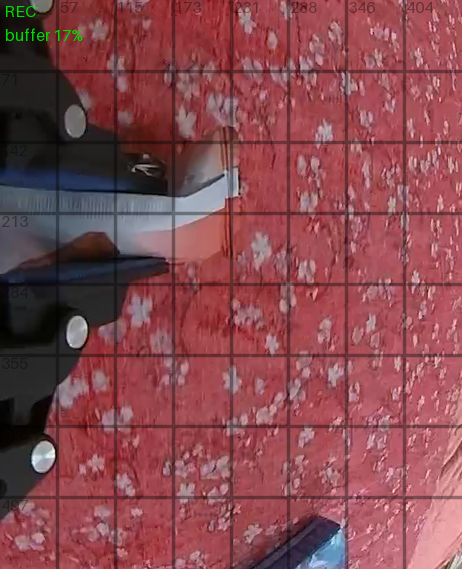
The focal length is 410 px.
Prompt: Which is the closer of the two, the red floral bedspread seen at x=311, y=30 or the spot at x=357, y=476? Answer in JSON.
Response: {"result": "red floral bedspread seen at x=311, y=30"}

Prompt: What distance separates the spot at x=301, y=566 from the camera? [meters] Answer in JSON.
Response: {"result_m": 0.187}

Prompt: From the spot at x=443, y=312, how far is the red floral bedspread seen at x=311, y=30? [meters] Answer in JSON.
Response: {"result_m": 0.216}

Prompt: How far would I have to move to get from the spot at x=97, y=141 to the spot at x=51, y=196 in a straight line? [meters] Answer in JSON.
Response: {"result_m": 0.019}

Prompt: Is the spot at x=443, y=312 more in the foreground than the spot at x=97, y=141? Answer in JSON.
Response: {"result": false}

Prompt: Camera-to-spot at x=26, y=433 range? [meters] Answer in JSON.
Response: {"result_m": 0.068}

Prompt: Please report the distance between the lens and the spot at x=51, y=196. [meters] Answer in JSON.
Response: {"result_m": 0.089}

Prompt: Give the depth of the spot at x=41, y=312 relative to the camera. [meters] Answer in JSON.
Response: {"result_m": 0.073}

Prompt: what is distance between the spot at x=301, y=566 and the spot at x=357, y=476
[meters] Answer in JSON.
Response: {"result_m": 0.074}

